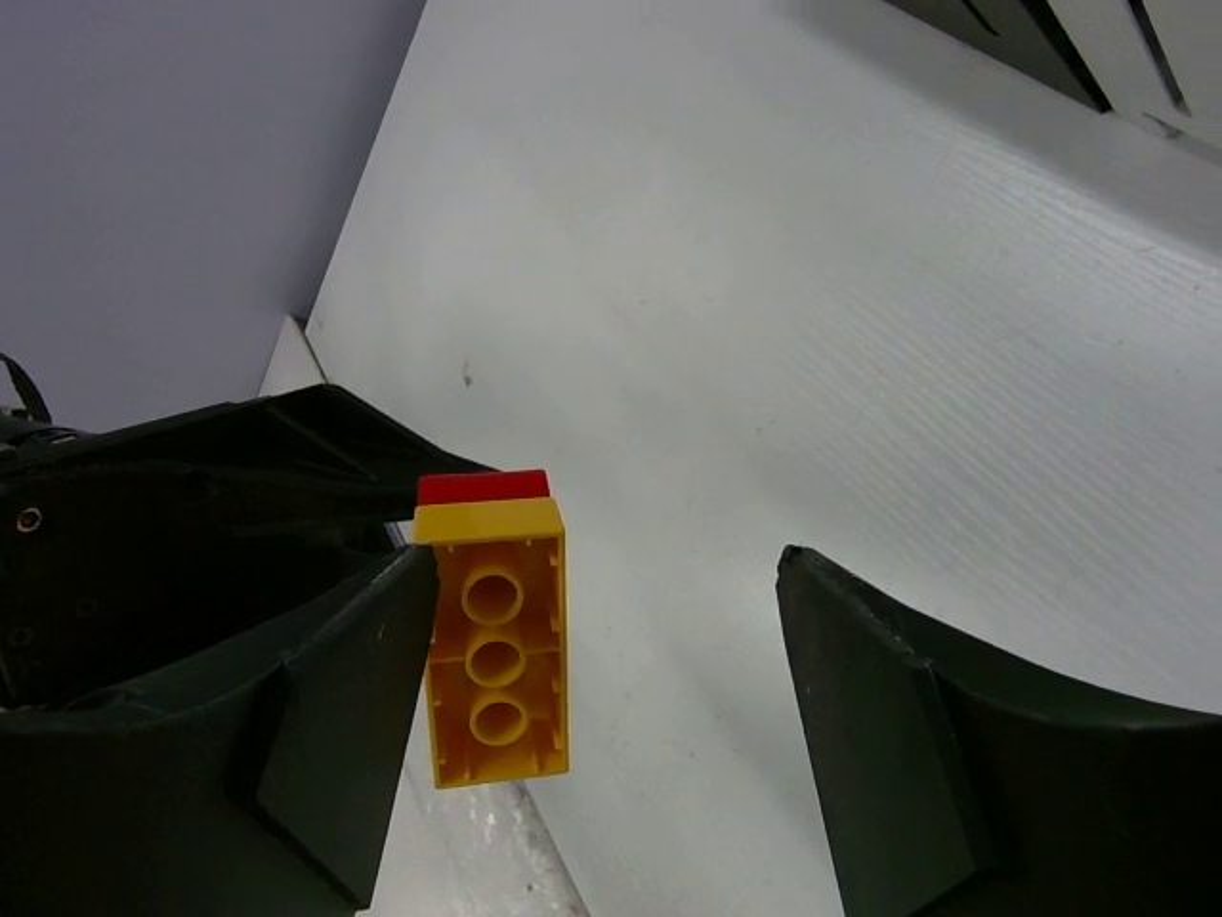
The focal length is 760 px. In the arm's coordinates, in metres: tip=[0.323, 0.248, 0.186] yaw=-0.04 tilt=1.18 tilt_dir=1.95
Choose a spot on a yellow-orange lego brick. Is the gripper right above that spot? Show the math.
Yellow-orange lego brick: pixel (499, 667)
Where the gripper would land: (964, 563)
Offset right in the picture ≈ -0.031 m
Offset up in the picture ≈ -0.023 m
Picture right, in the arm's axes = (cos(yaw), sin(yaw)) = (cos(-0.04), sin(-0.04)) = (0.999, -0.040)
Picture up, in the arm's axes = (-sin(yaw), cos(yaw)) = (0.040, 0.999)
Move = offset right · picture right + offset up · picture up = -0.031 · (0.999, -0.040) + (-0.023) · (0.040, 0.999) = (-0.032, -0.022) m
Target = tip + move = (0.323, 0.248) + (-0.032, -0.022) = (0.291, 0.226) m
Length of the move = √((-0.032)² + (-0.022)²) = 0.039 m
Lined up (within 0.02 m)? 0.039 ≥ 0.02, so no
